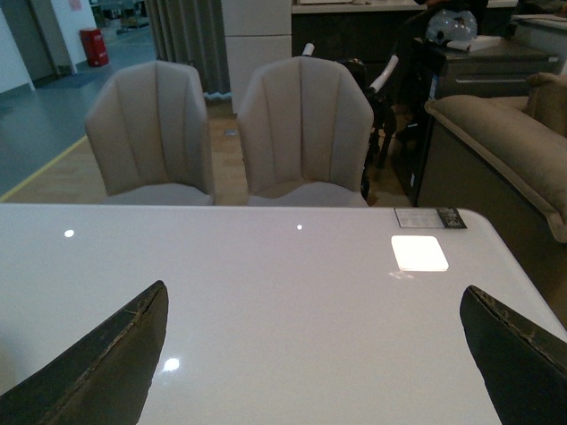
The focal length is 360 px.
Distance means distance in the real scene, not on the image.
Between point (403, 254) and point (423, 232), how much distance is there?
0.09 metres

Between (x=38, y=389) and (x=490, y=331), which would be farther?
(x=490, y=331)

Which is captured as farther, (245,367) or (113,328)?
(245,367)

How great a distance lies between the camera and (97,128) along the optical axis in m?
1.11

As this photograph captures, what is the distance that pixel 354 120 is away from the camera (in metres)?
1.09

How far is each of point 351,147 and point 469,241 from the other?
1.769 feet

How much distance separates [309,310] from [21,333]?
1.400ft

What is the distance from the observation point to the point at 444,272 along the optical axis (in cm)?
61.7

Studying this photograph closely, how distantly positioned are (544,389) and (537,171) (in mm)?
1182

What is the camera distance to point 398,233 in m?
0.71

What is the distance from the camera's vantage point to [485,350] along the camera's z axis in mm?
87

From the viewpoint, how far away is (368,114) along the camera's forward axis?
3.529ft

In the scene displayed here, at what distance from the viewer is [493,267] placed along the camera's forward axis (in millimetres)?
624

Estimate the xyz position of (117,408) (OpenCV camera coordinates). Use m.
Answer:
(-0.036, 0.042, 0.075)

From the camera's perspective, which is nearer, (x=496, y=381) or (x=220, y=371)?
(x=496, y=381)

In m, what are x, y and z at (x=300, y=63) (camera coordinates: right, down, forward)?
(0.053, -0.455, 1.093)

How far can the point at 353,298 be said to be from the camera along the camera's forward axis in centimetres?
56.9
